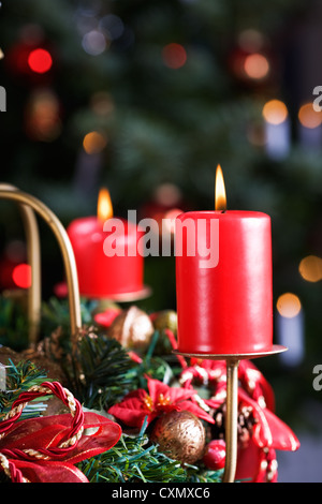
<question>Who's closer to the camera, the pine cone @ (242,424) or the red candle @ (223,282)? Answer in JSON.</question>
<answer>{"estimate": "red candle"}</answer>
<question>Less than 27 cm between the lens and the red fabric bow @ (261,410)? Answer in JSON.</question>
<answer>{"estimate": false}</answer>
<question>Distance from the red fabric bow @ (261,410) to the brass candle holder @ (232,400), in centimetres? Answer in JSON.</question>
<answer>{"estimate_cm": 8.1}</answer>
